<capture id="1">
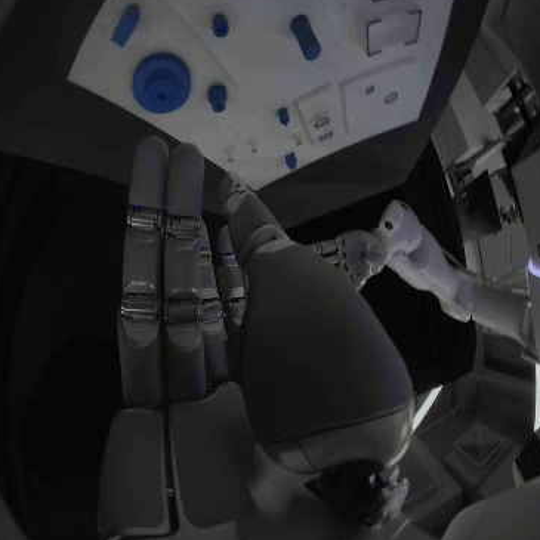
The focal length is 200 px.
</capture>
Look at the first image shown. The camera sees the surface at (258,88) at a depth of 0.20 m.
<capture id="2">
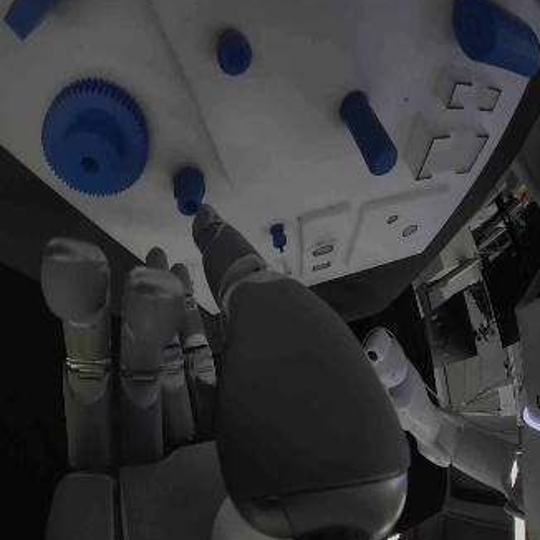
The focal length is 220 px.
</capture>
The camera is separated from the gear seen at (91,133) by 0.08 m.
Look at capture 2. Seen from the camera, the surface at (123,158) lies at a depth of 0.10 m.
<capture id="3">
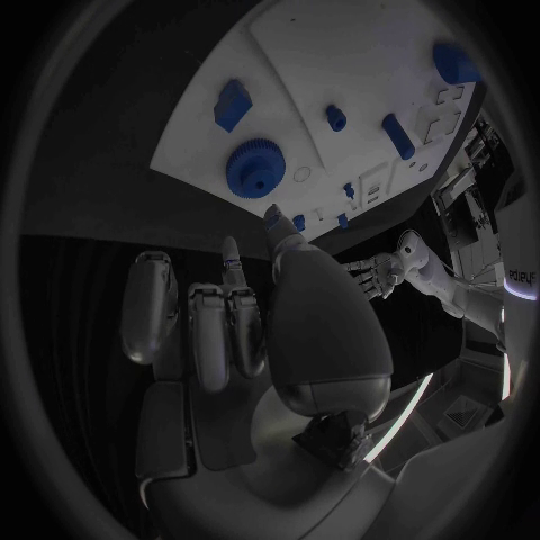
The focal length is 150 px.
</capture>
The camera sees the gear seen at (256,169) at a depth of 0.12 m.
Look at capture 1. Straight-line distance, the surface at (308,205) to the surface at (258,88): 0.45 m.
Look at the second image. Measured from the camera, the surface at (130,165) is 0.11 m away.
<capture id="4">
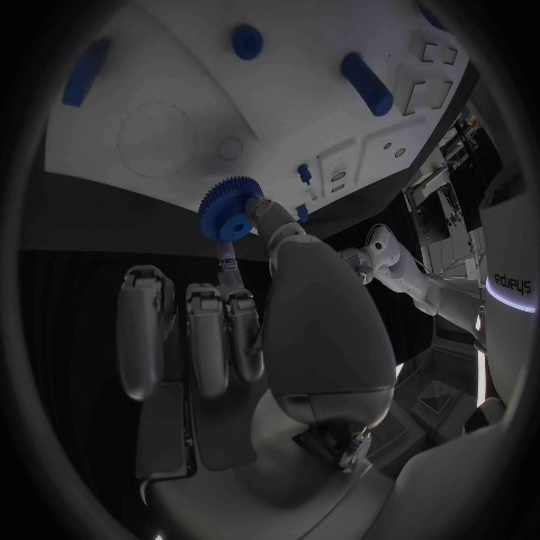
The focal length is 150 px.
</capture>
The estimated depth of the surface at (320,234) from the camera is 0.55 m.
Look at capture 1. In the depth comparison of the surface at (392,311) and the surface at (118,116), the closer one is the surface at (118,116).
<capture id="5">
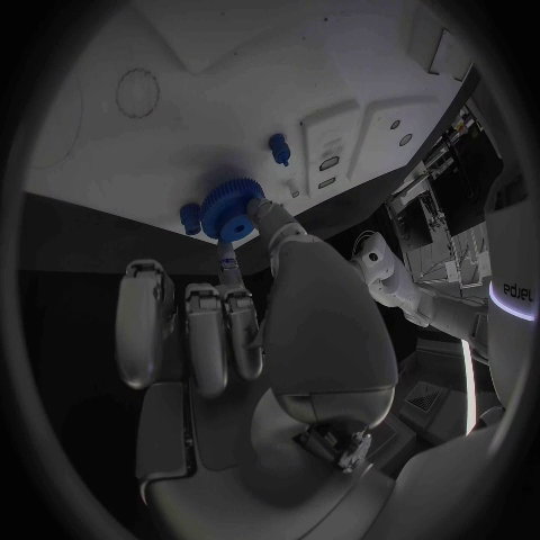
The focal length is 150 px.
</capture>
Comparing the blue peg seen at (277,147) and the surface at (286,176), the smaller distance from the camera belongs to the blue peg seen at (277,147).
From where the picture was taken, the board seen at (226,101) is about 0.07 m away.
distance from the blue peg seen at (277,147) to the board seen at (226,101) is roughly 0.05 m
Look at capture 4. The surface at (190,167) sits 0.12 m from the camera.
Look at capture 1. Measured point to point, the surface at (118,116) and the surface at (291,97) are 0.22 m apart.
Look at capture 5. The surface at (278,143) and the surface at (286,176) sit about 0.05 m from each other.
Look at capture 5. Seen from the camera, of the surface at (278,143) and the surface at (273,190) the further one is the surface at (273,190).
